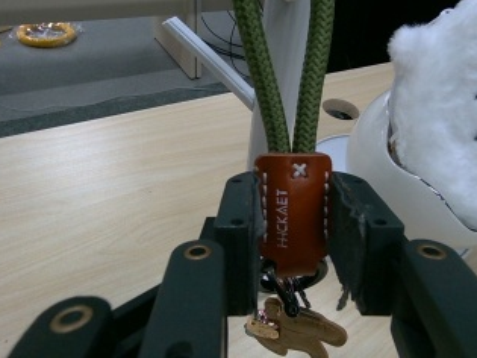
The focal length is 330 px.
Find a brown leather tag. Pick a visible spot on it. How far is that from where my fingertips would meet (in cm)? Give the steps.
Where the fingertips would meet: at (296, 197), depth ~ 11.4 cm
Brown leather tag: at (293, 173), depth ~ 9.2 cm
Ahead = object depth - fingertip depth = 9.2 - 11.4 = -2.2 cm
Right of the fingertips ~ -0.3 cm
Down from the fingertips ~ -0.8 cm
Distance = sqrt(ahead**2 + right**2 + down**2) = sqrt((-2.2)**2 + (-0.3)**2 + (-0.8)**2) = 2.4 cm
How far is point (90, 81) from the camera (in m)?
1.52
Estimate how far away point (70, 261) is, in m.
0.23
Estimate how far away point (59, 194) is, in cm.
26.7
